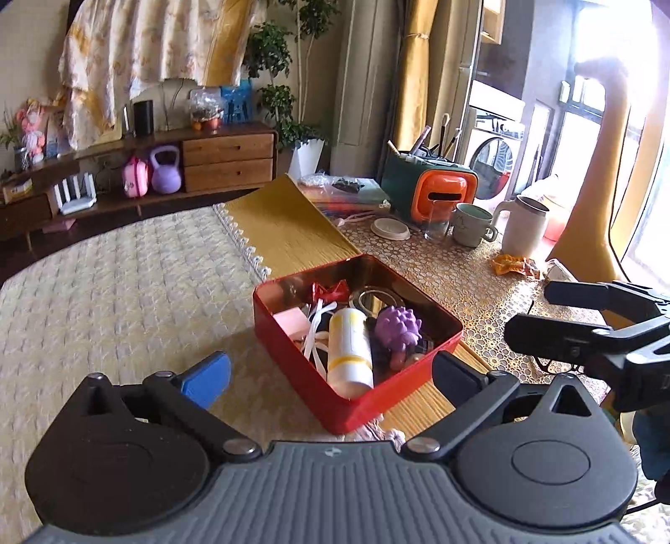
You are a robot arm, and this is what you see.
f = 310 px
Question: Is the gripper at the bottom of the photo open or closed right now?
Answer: It is open.

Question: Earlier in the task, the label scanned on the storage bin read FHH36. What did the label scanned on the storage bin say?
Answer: The label on the storage bin read FHH36.

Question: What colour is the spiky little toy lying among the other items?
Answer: Purple.

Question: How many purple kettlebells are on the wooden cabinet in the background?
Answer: There is one purple kettlebell on the cabinet.

Question: Which is the far one, the spot at (311, 105) or the red tin near (302, 377)?
Answer: the spot at (311, 105)

